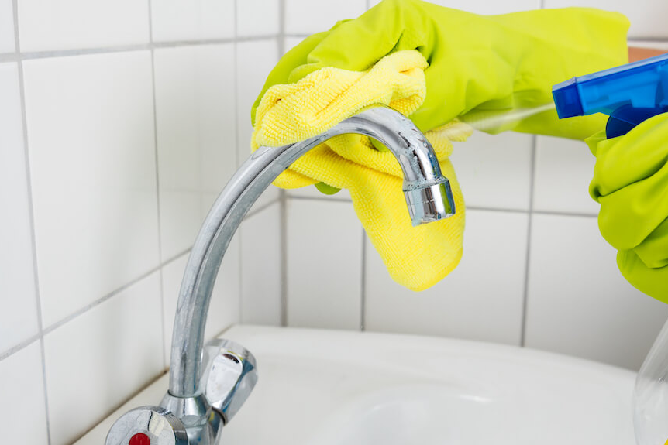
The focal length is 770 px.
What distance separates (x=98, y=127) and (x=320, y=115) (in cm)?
21

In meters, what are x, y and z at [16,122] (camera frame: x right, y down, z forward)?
(-0.18, -0.06, 0.45)

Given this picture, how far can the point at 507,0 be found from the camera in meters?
0.75

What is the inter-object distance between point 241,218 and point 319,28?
393mm

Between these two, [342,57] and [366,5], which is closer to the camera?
[342,57]

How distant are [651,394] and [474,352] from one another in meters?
0.28

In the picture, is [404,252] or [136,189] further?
[136,189]

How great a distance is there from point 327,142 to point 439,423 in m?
0.31

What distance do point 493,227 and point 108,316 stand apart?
417 millimetres

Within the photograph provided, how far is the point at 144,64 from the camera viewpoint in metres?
0.58

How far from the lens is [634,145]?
354mm

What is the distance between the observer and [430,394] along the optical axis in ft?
2.19

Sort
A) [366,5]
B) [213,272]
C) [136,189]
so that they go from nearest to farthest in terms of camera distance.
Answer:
[213,272] → [136,189] → [366,5]

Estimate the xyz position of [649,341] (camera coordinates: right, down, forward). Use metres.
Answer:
(0.33, 0.12, 0.78)

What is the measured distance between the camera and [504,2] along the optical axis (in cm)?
75

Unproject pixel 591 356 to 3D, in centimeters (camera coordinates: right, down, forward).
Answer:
(27, 14, 80)

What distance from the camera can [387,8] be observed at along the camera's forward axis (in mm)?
470

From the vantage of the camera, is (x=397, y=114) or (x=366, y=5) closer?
(x=397, y=114)

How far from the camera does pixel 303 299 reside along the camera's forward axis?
0.87 m

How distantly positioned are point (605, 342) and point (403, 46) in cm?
47

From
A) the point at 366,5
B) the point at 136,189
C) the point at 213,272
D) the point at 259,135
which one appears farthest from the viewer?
the point at 366,5

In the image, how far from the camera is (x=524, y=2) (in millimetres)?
744

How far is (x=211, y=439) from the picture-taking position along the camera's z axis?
497 millimetres
